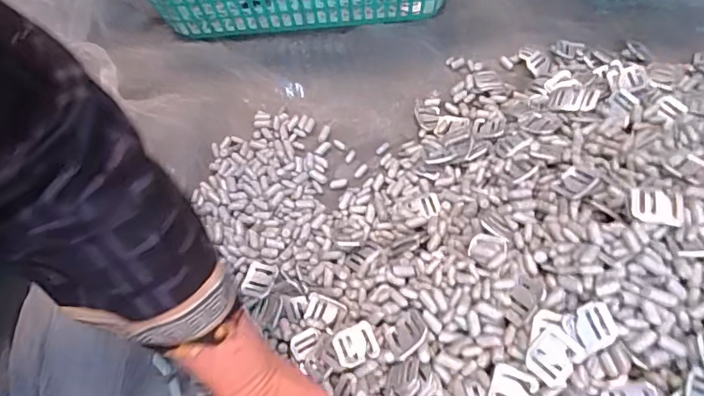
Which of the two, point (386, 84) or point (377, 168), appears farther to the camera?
point (386, 84)

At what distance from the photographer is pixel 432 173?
498mm

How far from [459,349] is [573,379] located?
7.9 centimetres

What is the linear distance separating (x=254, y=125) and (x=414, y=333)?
0.996 ft

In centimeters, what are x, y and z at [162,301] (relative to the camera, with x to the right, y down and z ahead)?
(-11.6, 6.4, 30.0)

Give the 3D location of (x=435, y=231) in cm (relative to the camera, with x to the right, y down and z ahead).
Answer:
(7.5, 3.0, 43.5)

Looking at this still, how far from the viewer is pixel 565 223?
0.385 metres

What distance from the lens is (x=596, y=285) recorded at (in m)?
0.352

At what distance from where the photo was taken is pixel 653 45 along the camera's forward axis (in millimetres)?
591

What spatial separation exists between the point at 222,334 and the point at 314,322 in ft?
0.376

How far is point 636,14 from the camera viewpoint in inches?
23.10

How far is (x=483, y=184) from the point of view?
0.469m

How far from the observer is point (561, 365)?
0.331 m

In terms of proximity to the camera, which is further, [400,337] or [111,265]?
[400,337]

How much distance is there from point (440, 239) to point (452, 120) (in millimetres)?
168

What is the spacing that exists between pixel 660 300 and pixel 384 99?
0.350 m

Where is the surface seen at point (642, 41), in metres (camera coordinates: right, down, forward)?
(0.351, -0.189, 0.589)

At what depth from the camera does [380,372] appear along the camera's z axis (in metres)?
0.394

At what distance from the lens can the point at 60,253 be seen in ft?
0.885

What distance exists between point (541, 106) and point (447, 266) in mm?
227

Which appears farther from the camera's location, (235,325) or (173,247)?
(235,325)

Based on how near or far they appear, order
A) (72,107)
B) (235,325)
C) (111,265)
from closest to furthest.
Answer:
(72,107) → (111,265) → (235,325)

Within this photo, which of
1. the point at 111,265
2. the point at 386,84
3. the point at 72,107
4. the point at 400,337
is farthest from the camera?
the point at 386,84
